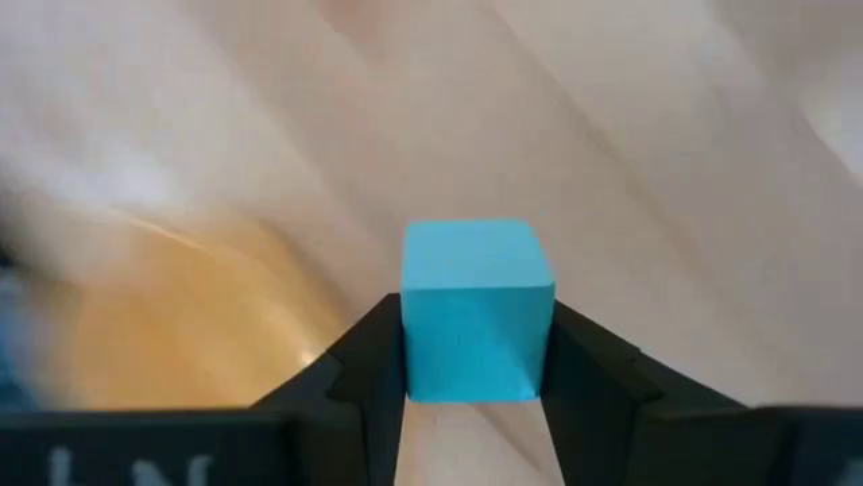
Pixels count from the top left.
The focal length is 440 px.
At full length, the pale teal cube measures close to 41 millimeters.
From the lens, the pale teal cube is about 82 millimeters away.
From the image, the width of the pale teal cube is estimated at 28 millimeters.
